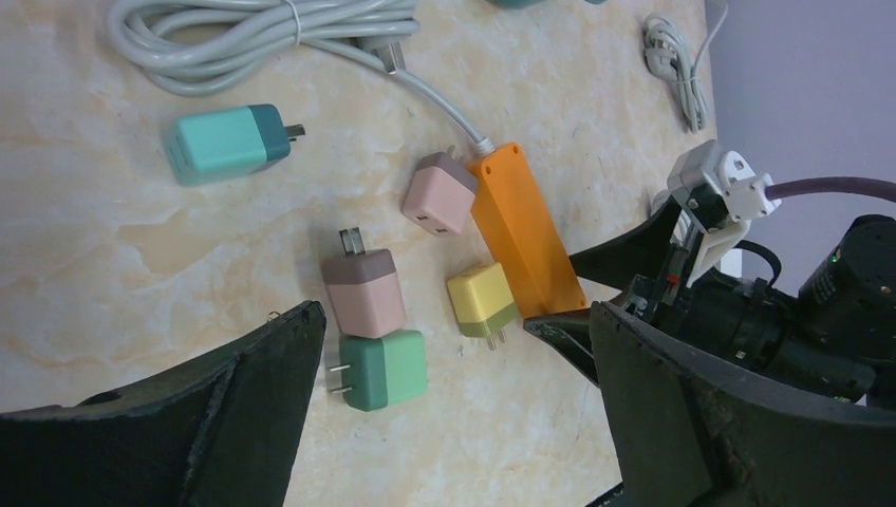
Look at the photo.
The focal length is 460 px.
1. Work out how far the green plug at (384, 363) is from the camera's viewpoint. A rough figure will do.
26 centimeters
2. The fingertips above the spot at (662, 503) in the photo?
yes
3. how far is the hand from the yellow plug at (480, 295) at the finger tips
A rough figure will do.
17 centimeters
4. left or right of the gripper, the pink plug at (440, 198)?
left
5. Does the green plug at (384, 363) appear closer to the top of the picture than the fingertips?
no
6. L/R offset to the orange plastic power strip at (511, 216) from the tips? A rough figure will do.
right by 4 centimeters
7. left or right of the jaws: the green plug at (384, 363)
left
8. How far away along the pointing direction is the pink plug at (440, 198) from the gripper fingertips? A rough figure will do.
14 centimeters
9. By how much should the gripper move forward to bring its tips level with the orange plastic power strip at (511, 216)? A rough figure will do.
16 centimeters
